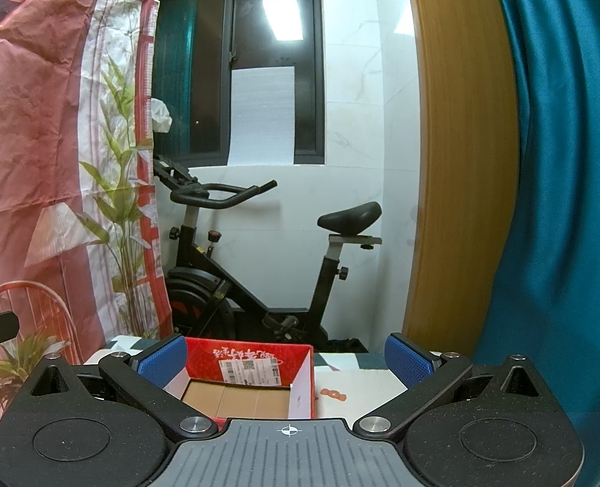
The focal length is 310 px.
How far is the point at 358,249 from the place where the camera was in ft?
4.617

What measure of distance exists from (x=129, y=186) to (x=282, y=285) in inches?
33.57

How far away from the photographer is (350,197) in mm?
1358

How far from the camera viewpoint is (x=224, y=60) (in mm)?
1357

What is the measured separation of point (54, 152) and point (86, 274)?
1.092 ft

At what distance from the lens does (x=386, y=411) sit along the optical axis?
64mm

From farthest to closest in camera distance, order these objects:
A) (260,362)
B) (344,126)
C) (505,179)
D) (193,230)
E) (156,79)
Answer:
(156,79)
(344,126)
(193,230)
(505,179)
(260,362)

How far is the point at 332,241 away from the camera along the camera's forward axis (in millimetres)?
1125

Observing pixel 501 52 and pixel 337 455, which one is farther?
pixel 501 52

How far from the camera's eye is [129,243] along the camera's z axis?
33.90 inches

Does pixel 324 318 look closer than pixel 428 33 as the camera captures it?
No

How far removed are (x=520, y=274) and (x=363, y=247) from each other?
2.337ft

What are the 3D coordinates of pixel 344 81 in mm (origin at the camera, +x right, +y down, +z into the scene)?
(205, -732, 1228)

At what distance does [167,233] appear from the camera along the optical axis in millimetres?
1251

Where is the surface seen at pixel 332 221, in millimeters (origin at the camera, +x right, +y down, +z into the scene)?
(116, -80, 1086)

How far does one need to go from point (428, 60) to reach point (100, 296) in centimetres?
111.0

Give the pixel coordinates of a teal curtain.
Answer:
(565, 203)

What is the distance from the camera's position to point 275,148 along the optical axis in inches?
56.86
